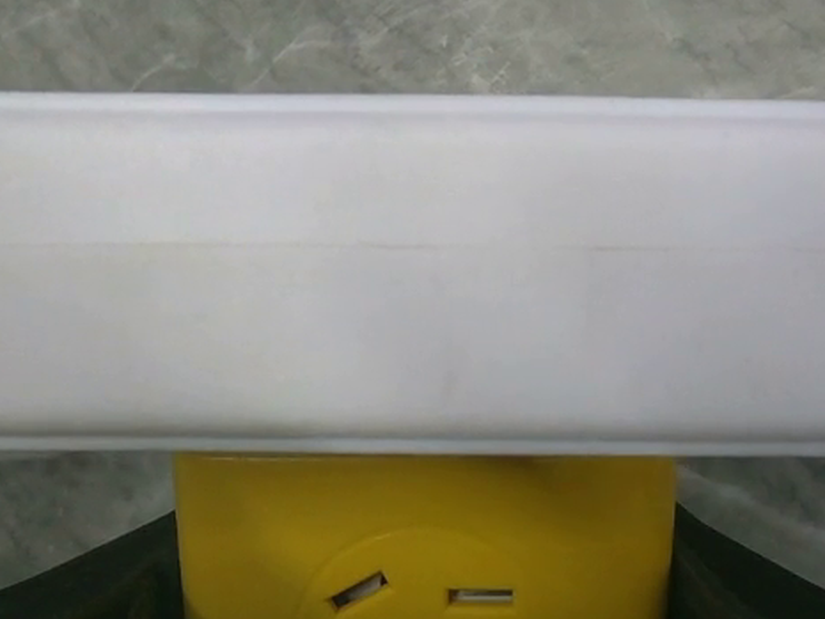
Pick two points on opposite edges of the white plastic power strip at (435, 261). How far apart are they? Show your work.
Real span: about 3.0 cm
Endpoints: (434, 450), (437, 97)
Span in pixels = sqrt((437 - 434)^2 + (450 - 97)^2) = 353 px
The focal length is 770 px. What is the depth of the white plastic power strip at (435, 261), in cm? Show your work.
Distance from the camera = focal length * real span / span in pixels = 770 * 3.0 / 353 = 6.5 cm
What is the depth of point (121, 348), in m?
0.065
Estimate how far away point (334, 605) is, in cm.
8.7
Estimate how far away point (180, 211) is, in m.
0.064
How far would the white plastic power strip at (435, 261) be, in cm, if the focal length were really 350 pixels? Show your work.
Distance from the camera = focal length * real span / span in pixels = 350 * 3.0 / 353 = 3.0 cm
